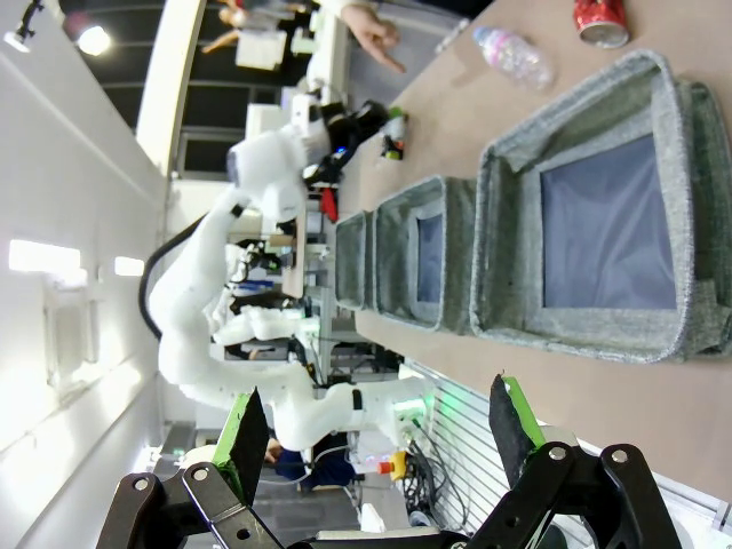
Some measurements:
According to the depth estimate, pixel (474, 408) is 2.8 ft from the camera.
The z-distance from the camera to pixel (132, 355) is 13.7 ft.
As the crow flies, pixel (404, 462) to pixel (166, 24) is 20.0 ft.
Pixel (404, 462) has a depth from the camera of 3.6 ft.
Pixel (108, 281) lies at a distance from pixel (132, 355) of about 3.4 ft.
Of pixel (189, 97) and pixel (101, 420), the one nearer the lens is pixel (101, 420).
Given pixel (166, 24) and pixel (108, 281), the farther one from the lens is pixel (166, 24).
